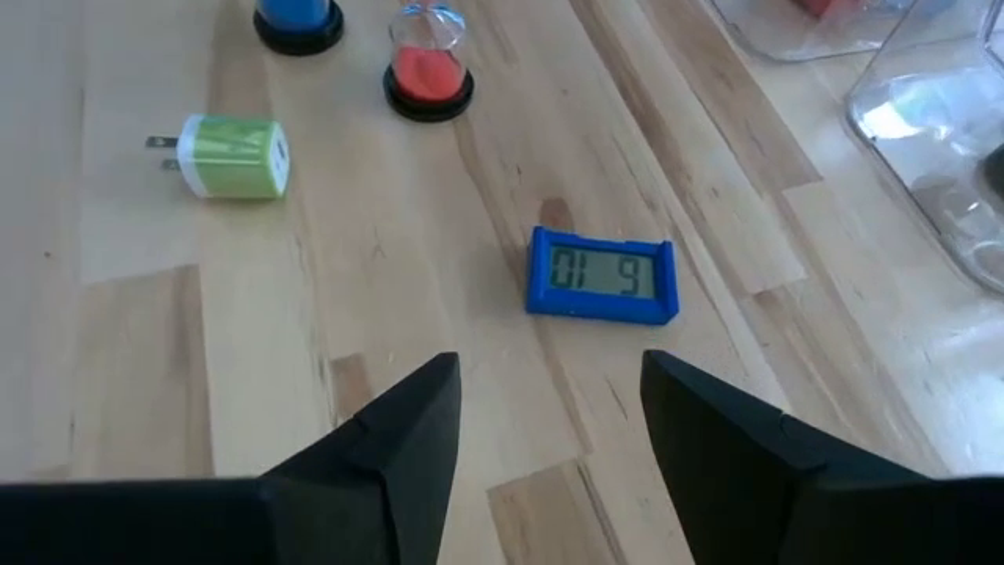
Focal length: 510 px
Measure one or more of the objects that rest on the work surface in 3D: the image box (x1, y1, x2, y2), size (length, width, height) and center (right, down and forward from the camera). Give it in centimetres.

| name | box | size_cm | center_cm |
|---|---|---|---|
| green USB wall charger | [146, 115, 290, 199] | [4.9, 2.7, 3.0] | [-11.7, -4.9, 21.6] |

